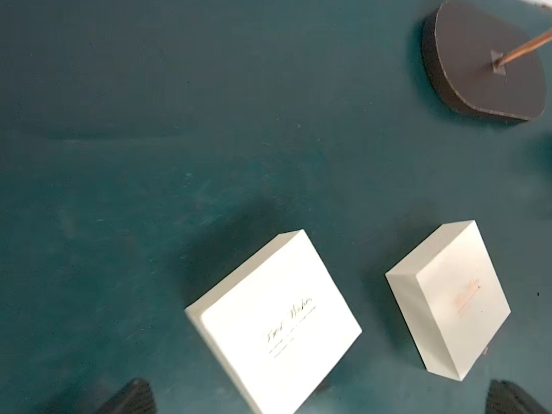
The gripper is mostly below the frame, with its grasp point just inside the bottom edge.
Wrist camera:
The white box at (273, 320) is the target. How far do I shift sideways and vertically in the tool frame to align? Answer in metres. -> 0.029 metres to the left / 0.057 metres down
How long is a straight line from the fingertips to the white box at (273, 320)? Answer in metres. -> 0.110 metres
